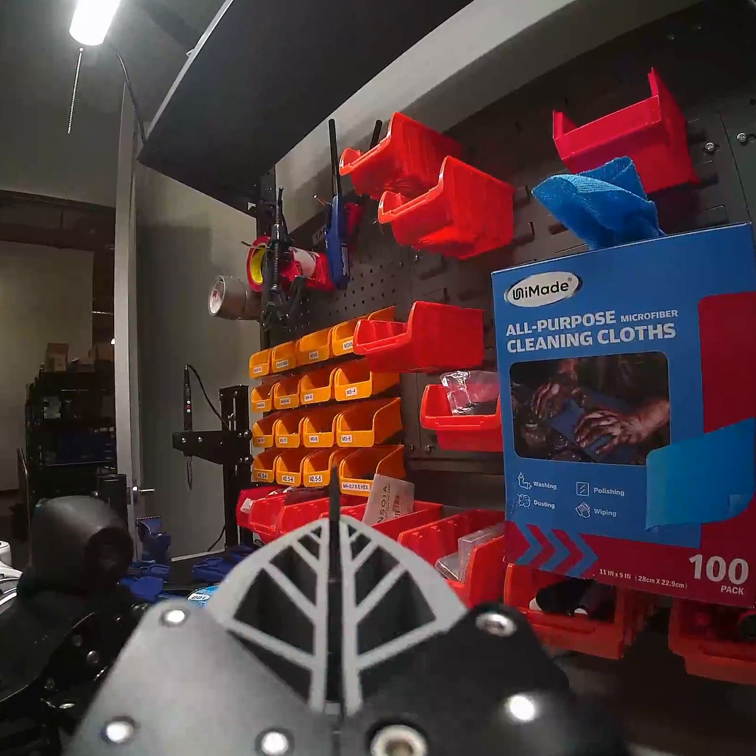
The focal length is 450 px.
The real-world width of the red divided tray @ [441, 337] is close to 3.3 inches.
The estimated depth of the red divided tray @ [441, 337] from the camera is 21.5 inches.
Measured along its longest side, the red divided tray @ [441, 337] is about 6.8 inches.
The image puts the wipes box @ [630, 350] at a depth of 11.0 inches.
